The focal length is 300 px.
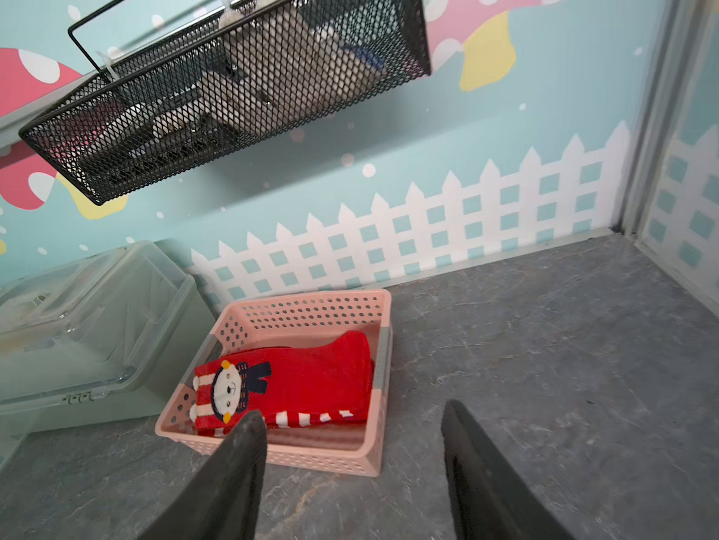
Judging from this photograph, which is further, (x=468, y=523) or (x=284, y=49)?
(x=284, y=49)

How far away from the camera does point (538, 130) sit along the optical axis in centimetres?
46.8

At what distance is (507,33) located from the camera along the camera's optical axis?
0.40m

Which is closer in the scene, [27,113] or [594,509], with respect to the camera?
[594,509]

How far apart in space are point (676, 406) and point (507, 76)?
41.4 centimetres

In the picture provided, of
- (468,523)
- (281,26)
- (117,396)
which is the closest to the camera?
(468,523)

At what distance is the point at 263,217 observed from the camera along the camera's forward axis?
0.54 metres

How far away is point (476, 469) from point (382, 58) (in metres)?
0.28

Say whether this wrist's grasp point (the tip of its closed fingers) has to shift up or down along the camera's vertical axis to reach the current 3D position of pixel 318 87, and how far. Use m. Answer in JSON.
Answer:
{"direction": "up", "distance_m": 0.202}

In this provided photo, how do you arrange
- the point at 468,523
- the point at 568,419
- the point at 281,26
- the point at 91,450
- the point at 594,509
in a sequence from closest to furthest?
the point at 468,523, the point at 281,26, the point at 594,509, the point at 568,419, the point at 91,450

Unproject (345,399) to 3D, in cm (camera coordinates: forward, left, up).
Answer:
(38.6, 1.9, -15.2)

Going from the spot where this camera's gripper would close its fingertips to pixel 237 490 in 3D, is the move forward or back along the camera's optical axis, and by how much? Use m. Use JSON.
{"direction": "back", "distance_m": 0.020}

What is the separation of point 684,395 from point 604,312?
113mm

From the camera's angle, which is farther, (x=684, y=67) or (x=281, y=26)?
(x=684, y=67)

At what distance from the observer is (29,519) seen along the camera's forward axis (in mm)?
441

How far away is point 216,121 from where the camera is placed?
0.28m

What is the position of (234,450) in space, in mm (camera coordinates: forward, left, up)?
(80, 34, -45)

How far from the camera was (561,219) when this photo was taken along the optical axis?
1.834ft

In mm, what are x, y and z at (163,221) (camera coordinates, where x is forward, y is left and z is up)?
(531, 357, 83)

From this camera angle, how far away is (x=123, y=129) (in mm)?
280

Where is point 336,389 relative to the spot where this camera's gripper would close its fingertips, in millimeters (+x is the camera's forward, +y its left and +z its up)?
(296, 28, -95)

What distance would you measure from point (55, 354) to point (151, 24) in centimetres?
42.7

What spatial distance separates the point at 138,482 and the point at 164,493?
58 mm

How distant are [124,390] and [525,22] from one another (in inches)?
28.51

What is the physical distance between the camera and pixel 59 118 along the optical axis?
260 millimetres

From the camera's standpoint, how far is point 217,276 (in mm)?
609

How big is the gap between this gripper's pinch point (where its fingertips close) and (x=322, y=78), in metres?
0.27
